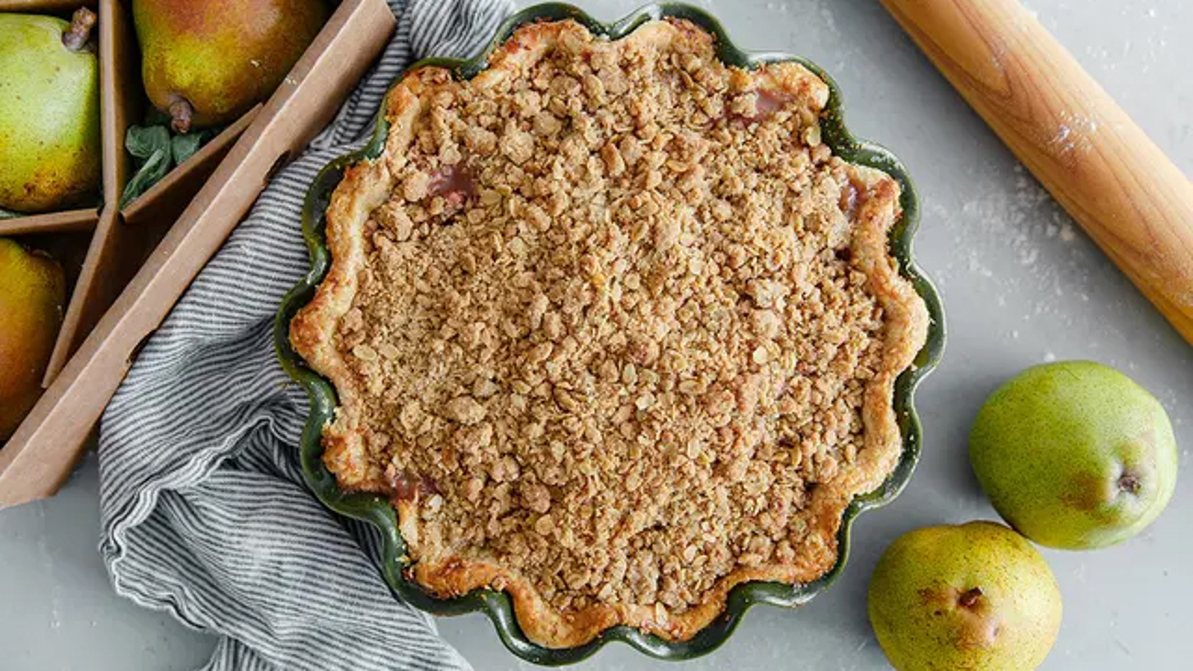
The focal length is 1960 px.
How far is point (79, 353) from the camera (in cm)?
77.0
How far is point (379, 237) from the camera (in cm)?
73.5
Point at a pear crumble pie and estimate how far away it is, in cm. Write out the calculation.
Position in the image: (610, 331)
Endpoints: (529, 25), (691, 632)
Span in pixels = √((691 − 529)² + (632 − 25)²) = 628 px
Physical span ≈ 23.4 cm
Distance from the camera = focal length × physical span ÷ span in pixels = 1960 × 23.4 ÷ 628 = 73.0 cm
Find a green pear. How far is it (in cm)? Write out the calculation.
Position in the image: (1075, 454)
Endpoints: (975, 427), (1175, 482)
Span in pixels = √((1175 − 975)² + (482 − 427)²) = 207 px
Physical span ≈ 8.3 cm
Distance from the camera = focal length × physical span ÷ span in pixels = 1960 × 8.3 ÷ 207 = 78.6 cm
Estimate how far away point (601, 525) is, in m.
0.722
